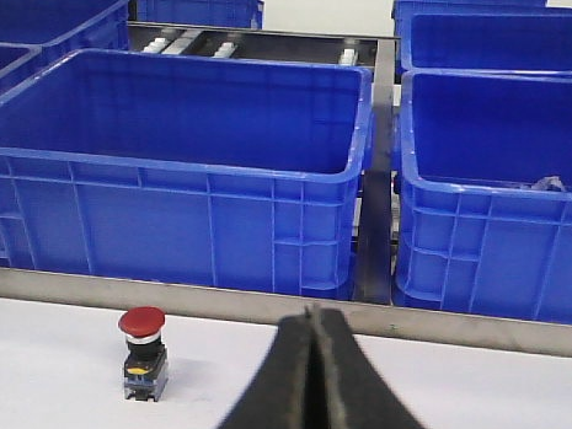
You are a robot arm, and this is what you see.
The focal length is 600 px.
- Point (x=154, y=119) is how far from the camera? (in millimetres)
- 890 millimetres
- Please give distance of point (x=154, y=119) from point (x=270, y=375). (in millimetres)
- 839 millimetres
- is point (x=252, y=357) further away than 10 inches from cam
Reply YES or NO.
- YES
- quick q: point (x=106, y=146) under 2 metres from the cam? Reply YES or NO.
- YES
